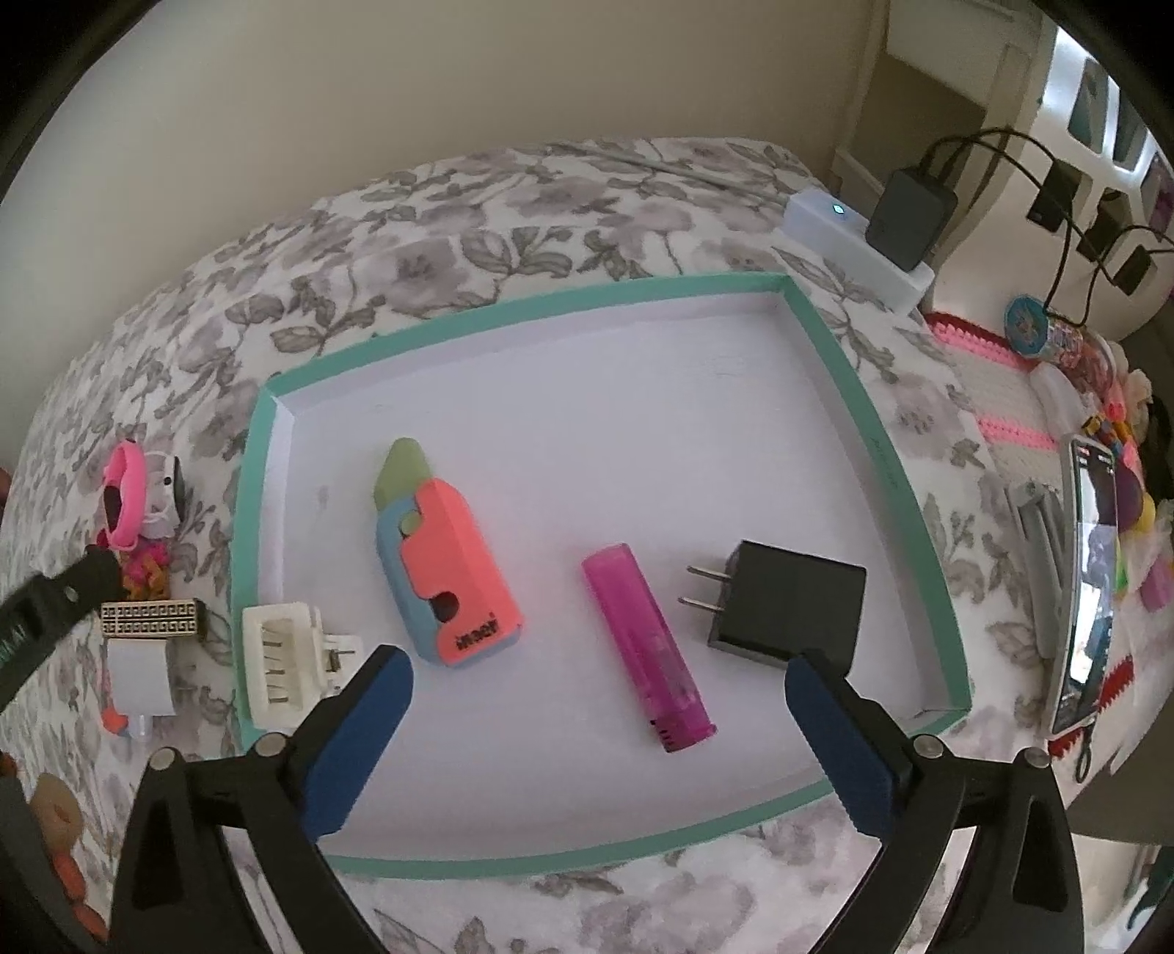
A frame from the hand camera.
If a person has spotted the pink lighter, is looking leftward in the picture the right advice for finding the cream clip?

Yes.

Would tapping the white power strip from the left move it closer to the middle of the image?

No.

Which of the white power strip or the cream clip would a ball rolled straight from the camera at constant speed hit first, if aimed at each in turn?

The cream clip.

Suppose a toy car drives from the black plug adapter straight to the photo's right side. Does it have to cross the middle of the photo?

No.

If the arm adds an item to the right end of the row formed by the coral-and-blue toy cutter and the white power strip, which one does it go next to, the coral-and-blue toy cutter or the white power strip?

The white power strip.

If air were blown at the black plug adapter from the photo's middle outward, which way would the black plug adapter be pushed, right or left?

Right.

